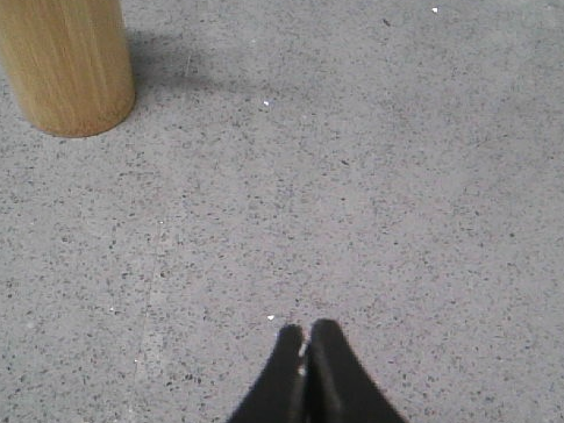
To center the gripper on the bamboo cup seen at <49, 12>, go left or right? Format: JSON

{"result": "left"}

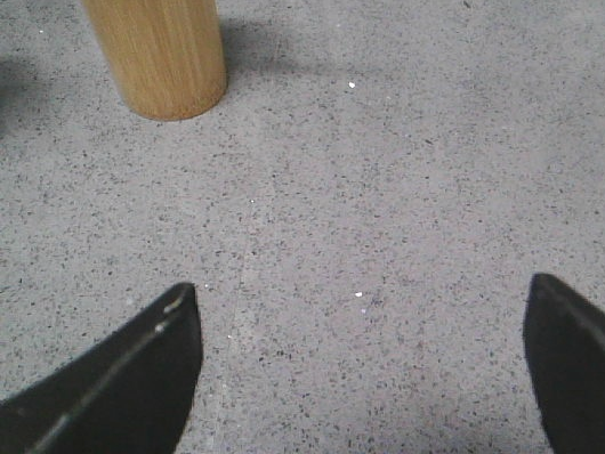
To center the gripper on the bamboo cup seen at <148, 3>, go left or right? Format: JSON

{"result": "left"}

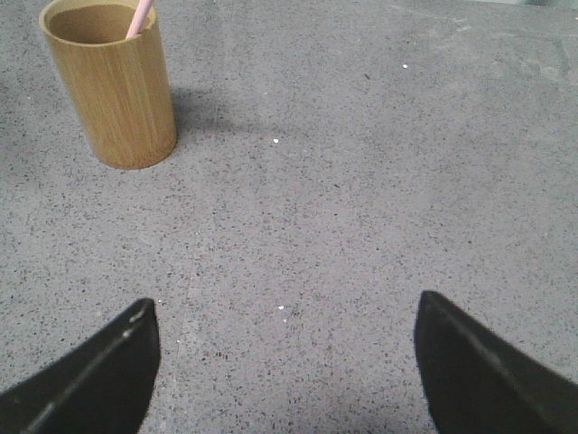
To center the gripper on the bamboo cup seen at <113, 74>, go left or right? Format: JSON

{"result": "left"}

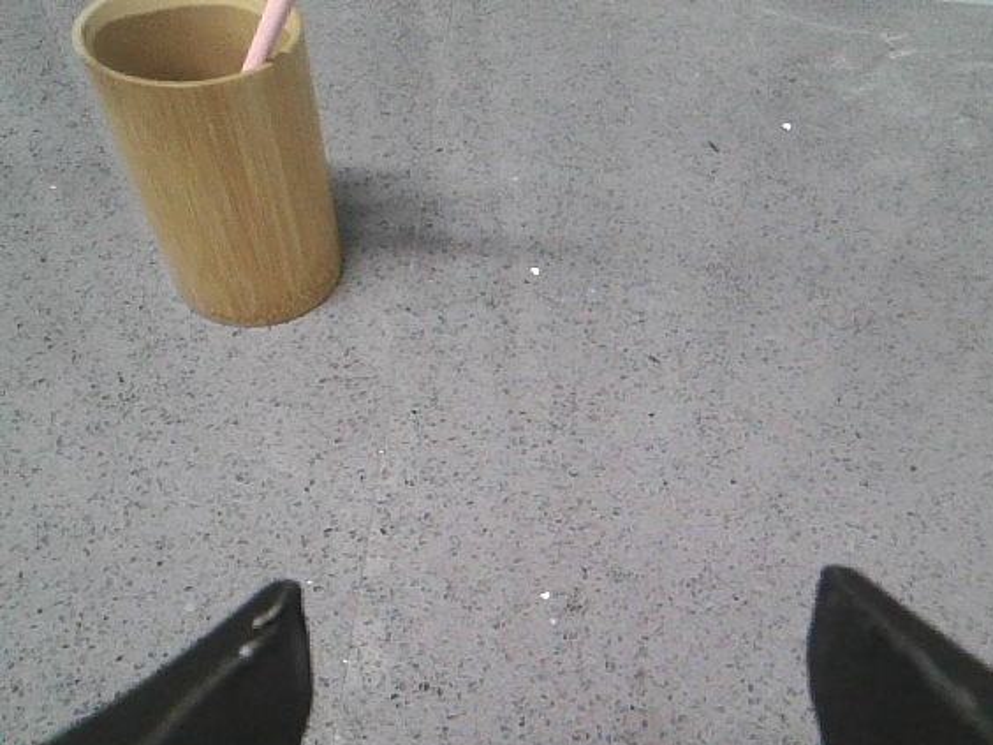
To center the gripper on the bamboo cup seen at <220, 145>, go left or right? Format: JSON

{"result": "left"}

